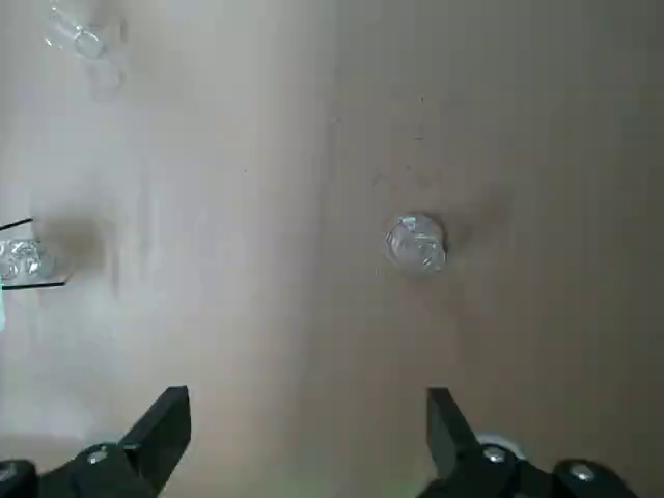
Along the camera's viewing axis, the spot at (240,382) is 64.2 cm out.
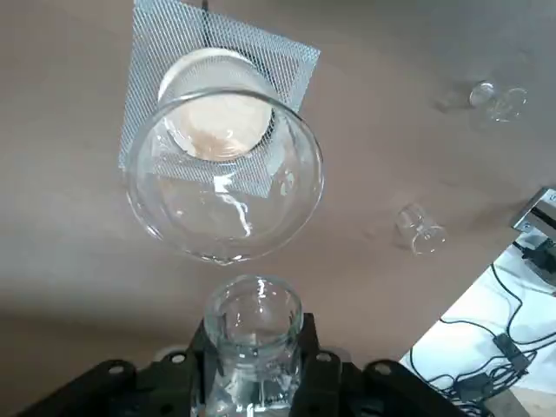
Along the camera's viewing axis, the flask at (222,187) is 29.3 cm out.
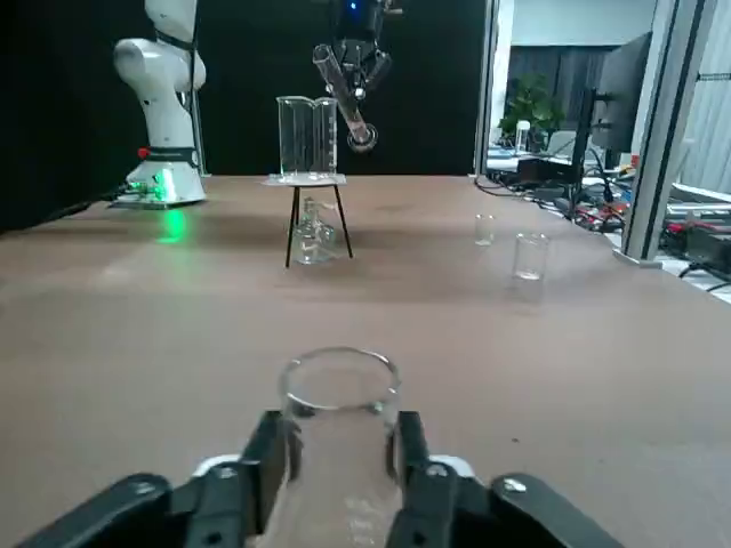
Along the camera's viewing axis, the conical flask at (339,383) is 14.6 cm out.
